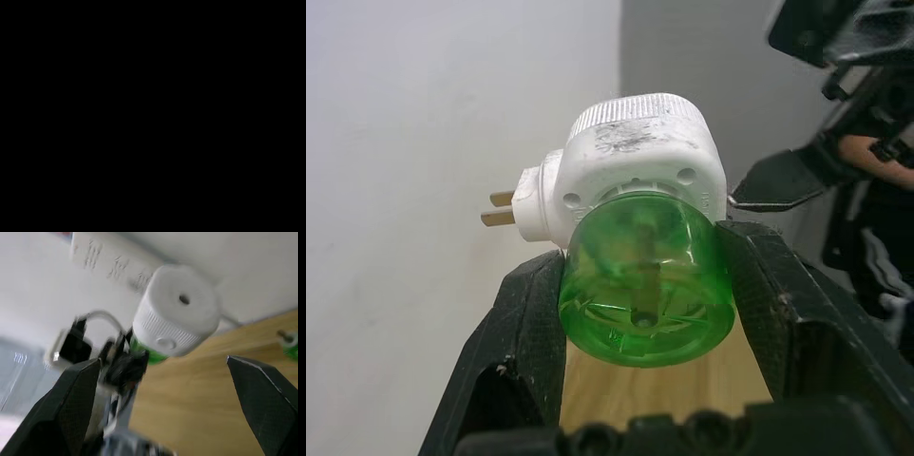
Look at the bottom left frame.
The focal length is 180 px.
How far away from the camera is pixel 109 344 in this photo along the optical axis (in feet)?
0.746

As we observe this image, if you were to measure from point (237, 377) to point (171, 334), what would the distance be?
4.4 centimetres

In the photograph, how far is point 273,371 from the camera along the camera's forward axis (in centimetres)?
7.2

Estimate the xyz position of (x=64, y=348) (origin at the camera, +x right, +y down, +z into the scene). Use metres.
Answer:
(-0.095, 0.004, 0.202)

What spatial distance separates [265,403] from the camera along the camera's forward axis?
70mm

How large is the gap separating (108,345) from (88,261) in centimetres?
19.6

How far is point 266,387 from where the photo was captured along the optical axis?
0.069 meters

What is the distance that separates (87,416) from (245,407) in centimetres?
7.4

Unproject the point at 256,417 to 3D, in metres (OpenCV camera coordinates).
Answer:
(0.046, 0.031, 0.077)

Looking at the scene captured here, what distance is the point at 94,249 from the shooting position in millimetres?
304

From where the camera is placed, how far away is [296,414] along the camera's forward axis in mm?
57

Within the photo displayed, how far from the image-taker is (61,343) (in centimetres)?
20.4

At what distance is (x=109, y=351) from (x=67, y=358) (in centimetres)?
4.9

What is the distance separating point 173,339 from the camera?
117mm

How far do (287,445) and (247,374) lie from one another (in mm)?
30

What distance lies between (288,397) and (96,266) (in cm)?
35.3

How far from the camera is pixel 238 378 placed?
93 millimetres

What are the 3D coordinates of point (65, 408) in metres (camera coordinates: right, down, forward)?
(-0.029, 0.021, 0.061)
